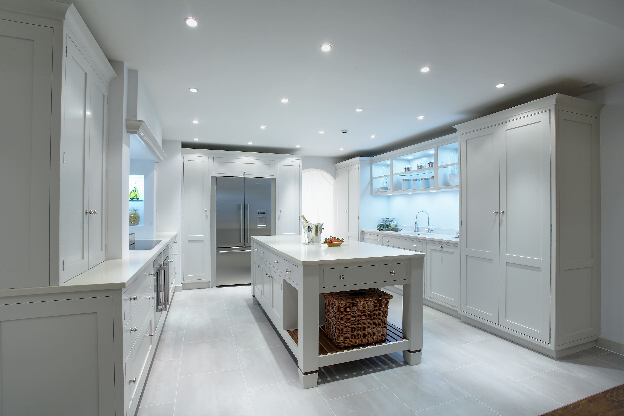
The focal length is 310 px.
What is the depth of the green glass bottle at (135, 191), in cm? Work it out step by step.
Edges: (134, 180), (134, 199)
Real size ≈ 24.0 cm
Size in the image = 199 − 180 = 19 px
Depth = focal length × real size ÷ size in the image = 310 × 24.0 ÷ 19 = 391.6 cm
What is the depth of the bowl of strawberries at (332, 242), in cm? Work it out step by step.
Edges: (324, 241), (344, 241)
Real size ≈ 19.5 cm
Size in the image = 344 − 324 = 20 px
Depth = focal length × real size ÷ size in the image = 310 × 19.5 ÷ 20 = 302.2 cm
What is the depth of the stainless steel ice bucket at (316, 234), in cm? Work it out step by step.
Edges: (315, 222), (315, 242)
Real size ≈ 21.0 cm
Size in the image = 242 − 222 = 20 px
Depth = focal length × real size ÷ size in the image = 310 × 21.0 ÷ 20 = 325.5 cm
